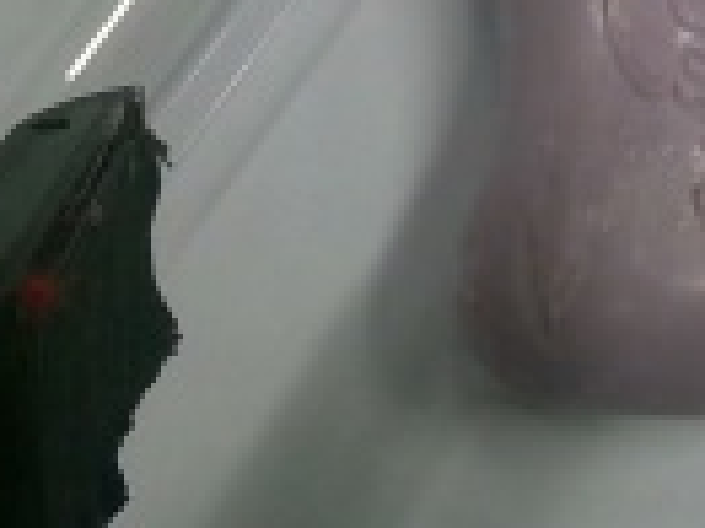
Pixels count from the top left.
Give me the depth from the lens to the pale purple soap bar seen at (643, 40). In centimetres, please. About 13.6 centimetres.
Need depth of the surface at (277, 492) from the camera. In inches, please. About 6.3 inches.
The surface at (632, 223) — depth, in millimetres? About 133 millimetres.
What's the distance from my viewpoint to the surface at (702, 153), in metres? About 0.134 metres.
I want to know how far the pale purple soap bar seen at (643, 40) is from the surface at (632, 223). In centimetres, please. About 2.2 centimetres.
